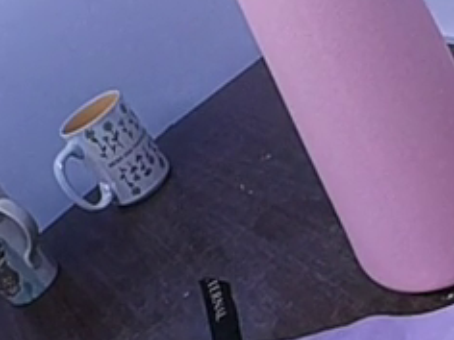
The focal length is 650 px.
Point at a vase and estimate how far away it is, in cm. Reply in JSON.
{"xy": [353, 45], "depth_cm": 33.0}
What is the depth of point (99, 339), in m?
0.61
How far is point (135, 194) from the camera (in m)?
0.77
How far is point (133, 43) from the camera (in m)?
0.90
